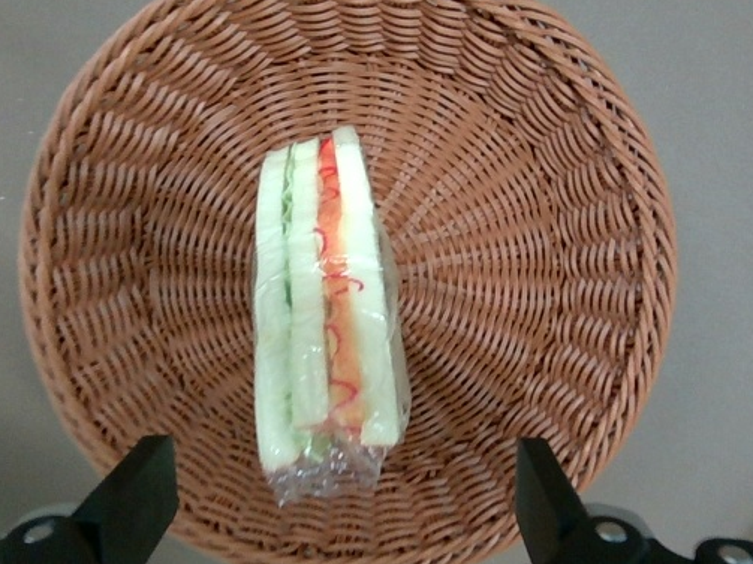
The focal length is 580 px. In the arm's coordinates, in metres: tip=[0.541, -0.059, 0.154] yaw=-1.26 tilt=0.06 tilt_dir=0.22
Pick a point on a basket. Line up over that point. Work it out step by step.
Basket: at (539, 163)
Where the gripper would land: (356, 407)
Error right in the image ≈ 0.089 m
Error up in the image ≈ 0.086 m
Image right, in the arm's axes = (cos(yaw), sin(yaw)) = (cos(-1.26), sin(-1.26)) = (0.306, -0.952)
Image up, in the arm's axes = (-sin(yaw), cos(yaw)) = (0.952, 0.306)
Move = error right × image right + error up × image up = 0.089 × (0.306, -0.952) + 0.086 × (0.952, 0.306) = (0.109, -0.058) m
New position = tip + move = (0.541, -0.059) + (0.109, -0.058) = (0.650, -0.117) m
Length of the move = √(0.109² + (-0.058)²) = 0.123 m
Lined up already (within 0.02 m)? 0.123 ≥ 0.02, so no
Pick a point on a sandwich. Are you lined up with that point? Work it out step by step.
Sandwich: at (327, 305)
Where the gripper would land: (356, 407)
Error right in the image ≈ -0.011 m
Error up in the image ≈ 0.031 m
Image right, in the arm's axes = (cos(yaw), sin(yaw)) = (cos(-1.26), sin(-1.26)) = (0.306, -0.952)
Image up, in the arm's axes = (-sin(yaw), cos(yaw)) = (0.952, 0.306)
Move = error right × image right + error up × image up = -0.011 × (0.306, -0.952) + 0.031 × (0.952, 0.306) = (0.026, 0.020) m
New position = tip + move = (0.541, -0.059) + (0.026, 0.020) = (0.567, -0.039) m
Length of the move = √(0.026² + 0.020²) = 0.033 m
Lined up (within 0.02 m)? 0.033 ≥ 0.02, so no
